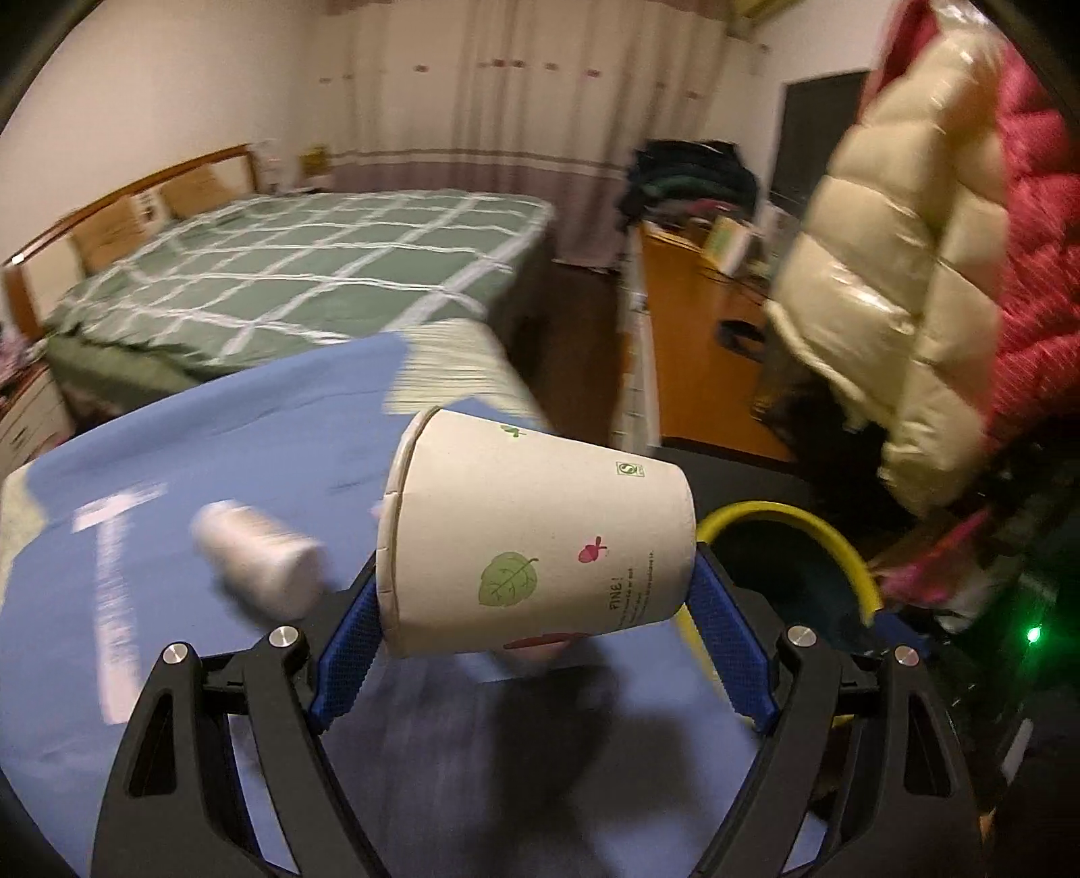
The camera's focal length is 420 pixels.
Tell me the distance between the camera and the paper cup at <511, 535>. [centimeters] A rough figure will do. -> 10
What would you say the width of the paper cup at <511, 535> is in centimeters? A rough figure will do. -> 6
